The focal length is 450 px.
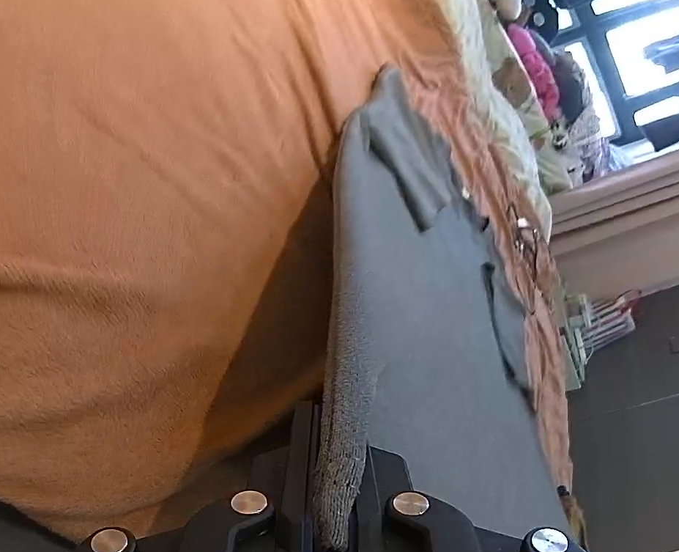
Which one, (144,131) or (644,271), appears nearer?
(144,131)

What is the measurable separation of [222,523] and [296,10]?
511 millimetres

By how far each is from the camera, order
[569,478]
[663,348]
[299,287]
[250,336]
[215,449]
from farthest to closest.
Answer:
[663,348], [569,478], [299,287], [250,336], [215,449]

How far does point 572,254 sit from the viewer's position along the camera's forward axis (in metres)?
1.942

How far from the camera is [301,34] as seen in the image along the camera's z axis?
0.433 metres

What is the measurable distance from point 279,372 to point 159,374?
0.263 feet

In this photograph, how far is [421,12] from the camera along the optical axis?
888 mm

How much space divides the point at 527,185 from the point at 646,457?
4.327 ft

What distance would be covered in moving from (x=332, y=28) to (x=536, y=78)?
1.557m

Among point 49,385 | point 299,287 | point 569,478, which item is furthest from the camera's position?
point 569,478

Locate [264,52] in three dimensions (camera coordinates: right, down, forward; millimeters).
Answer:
(-63, -193, 352)

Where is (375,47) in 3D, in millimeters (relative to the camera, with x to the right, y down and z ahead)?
(61, -372, 667)

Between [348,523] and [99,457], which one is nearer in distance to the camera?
[348,523]

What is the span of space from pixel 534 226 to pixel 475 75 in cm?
45.4

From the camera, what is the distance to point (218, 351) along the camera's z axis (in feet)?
0.716

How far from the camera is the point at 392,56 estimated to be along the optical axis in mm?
739

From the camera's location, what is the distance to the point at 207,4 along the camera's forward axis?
0.301 metres

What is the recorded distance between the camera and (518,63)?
5.228 feet

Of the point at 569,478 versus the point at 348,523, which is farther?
the point at 569,478

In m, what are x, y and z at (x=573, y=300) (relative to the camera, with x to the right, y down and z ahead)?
(1.068, 0.101, 1.863)

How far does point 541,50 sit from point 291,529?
2181 mm

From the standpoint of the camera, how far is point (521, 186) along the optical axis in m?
1.198

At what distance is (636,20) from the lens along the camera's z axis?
1.877 m
